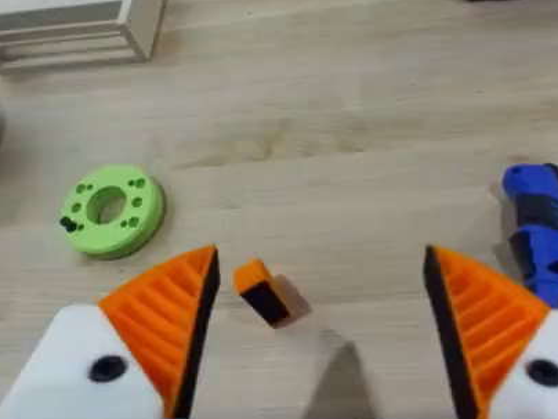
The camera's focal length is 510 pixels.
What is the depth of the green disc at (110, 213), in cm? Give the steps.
True size ≈ 8.6 cm
Opposite edges: (76, 248), (148, 175)
Size in the image = √((148 - 76)² + (248 - 175)²) = 103 px
Depth = focal length × true size / size in the image = 510 × 8.6 / 103 = 42.6 cm
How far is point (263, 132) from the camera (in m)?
0.47
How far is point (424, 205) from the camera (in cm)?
41.4
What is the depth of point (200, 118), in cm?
49.3
